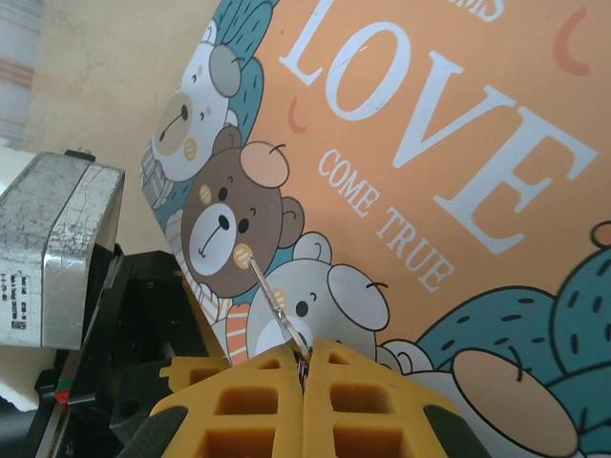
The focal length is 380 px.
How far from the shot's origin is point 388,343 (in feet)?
0.285

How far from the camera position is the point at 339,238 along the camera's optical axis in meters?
0.096

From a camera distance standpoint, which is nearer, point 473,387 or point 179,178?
point 473,387

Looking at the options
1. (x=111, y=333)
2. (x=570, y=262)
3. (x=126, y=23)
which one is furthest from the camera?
(x=126, y=23)

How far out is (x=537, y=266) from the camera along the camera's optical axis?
0.070 metres

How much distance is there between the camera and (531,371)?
69 millimetres

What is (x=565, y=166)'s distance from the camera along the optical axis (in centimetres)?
6.5

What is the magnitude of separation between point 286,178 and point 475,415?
7.3cm

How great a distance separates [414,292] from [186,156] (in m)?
0.097

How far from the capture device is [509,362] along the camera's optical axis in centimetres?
7.2

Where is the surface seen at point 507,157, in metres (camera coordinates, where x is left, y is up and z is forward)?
(-0.039, 0.013, 0.071)

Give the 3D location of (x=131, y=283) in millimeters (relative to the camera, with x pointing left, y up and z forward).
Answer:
(70, -23, 153)

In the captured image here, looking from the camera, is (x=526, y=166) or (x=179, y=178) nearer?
(x=526, y=166)

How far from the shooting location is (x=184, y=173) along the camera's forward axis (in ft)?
0.460

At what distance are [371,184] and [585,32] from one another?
0.156ft

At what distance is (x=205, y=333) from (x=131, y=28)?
0.314 metres

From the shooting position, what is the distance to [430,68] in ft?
0.270
